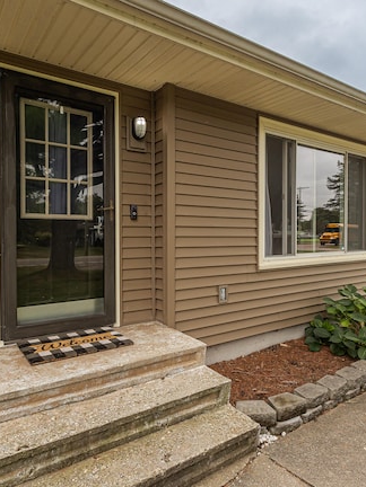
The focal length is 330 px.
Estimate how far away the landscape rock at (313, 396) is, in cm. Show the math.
Endpoints: (293, 390), (328, 398)
True span: about 25.7 cm
Span in pixels = sqrt((328 - 293)^2 + (398 - 390)^2) = 36 px
Distance from the camera = focal length * true span / span in pixels = 330 * 25.7 / 36 = 235.6 cm
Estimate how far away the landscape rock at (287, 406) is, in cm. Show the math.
Endpoints: (275, 410), (306, 400)
True span: about 22.0 cm
Span in pixels = sqrt((306 - 275)^2 + (410 - 400)^2) = 33 px
Distance from the camera = focal length * true span / span in pixels = 330 * 22.0 / 33 = 220.0 cm
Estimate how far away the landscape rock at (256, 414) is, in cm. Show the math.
Endpoints: (238, 401), (273, 425)
True span: about 27.5 cm
Span in pixels = sqrt((273 - 238)^2 + (425 - 401)^2) = 42 px
Distance from the camera = focal length * true span / span in pixels = 330 * 27.5 / 42 = 216.1 cm
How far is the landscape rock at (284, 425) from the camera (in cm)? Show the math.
Endpoints: (269, 431), (302, 421)
True span: about 22.5 cm
Span in pixels = sqrt((302 - 269)^2 + (431 - 421)^2) = 34 px
Distance from the camera = focal length * true span / span in pixels = 330 * 22.5 / 34 = 218.4 cm
